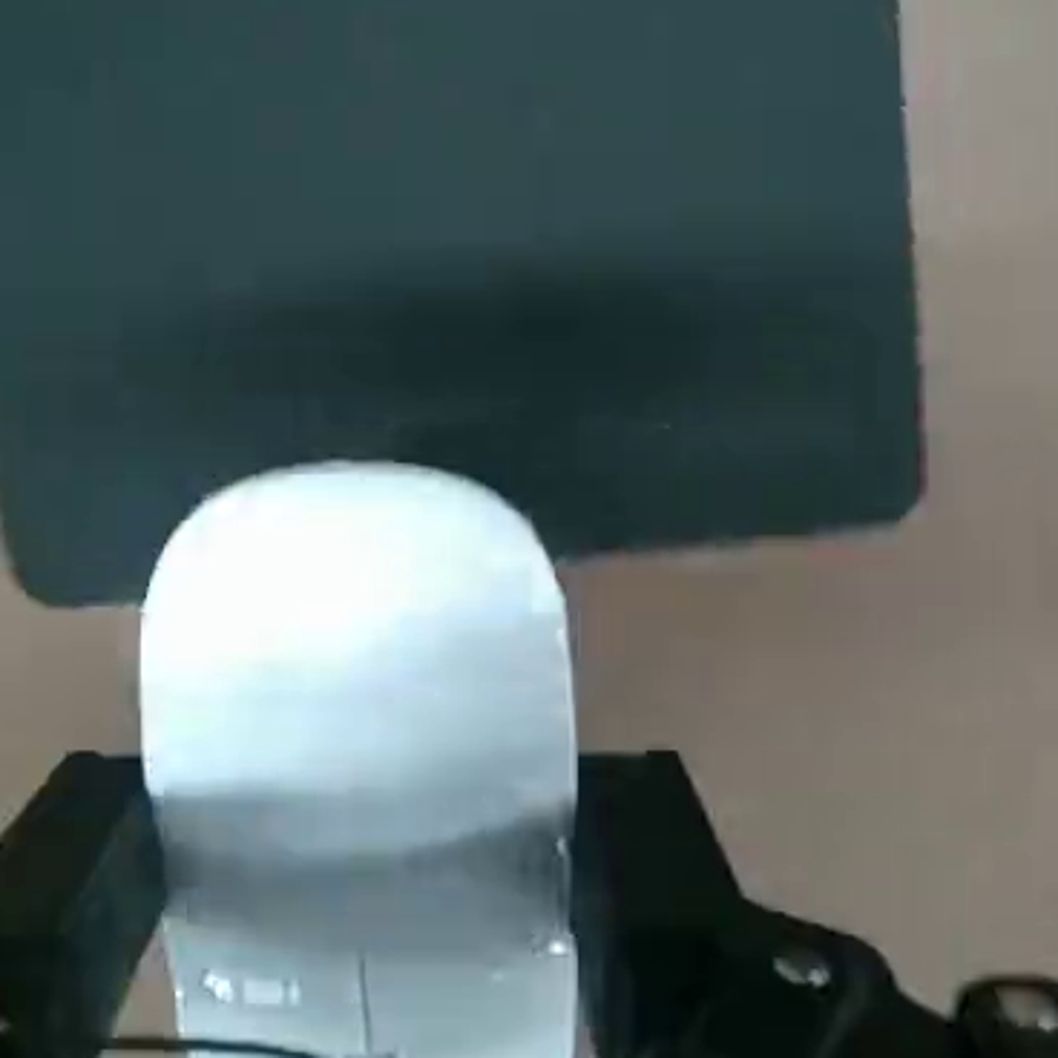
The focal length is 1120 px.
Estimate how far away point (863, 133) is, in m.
0.21
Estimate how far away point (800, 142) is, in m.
0.21
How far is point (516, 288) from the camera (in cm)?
22.7
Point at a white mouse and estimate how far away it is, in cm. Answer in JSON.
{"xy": [355, 628], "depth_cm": 12.9}
